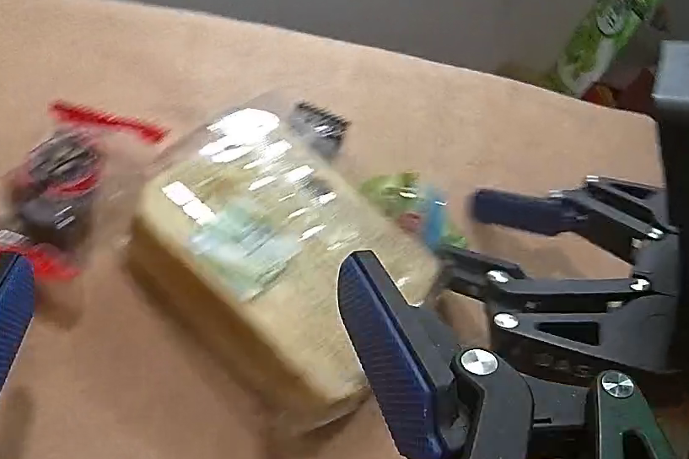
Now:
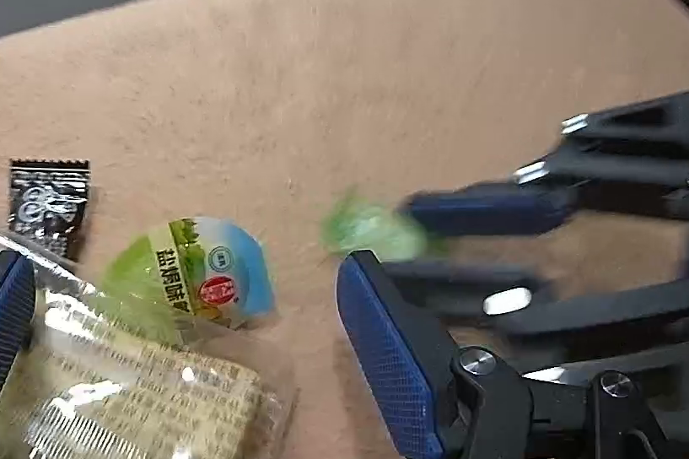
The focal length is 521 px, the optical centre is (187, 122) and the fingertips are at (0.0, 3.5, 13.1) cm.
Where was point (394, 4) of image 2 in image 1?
[527, 122]
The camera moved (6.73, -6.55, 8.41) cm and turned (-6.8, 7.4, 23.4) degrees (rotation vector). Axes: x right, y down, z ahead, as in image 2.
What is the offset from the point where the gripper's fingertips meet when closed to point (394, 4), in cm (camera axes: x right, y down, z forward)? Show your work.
Same point in image 1: (527, 122)
Lens distortion: too large to triangulate
Estimated depth ≈ 25.1 cm
Right of the camera ≈ 10.7 cm
Down from the camera ≈ -6.1 cm
From the fingertips = (right, down, depth) - fingertips = (10.7, -6.1, 25.1) - (0.0, 3.5, 13.1) = (10.7, -9.6, 12.0) cm
Between the fingers? no
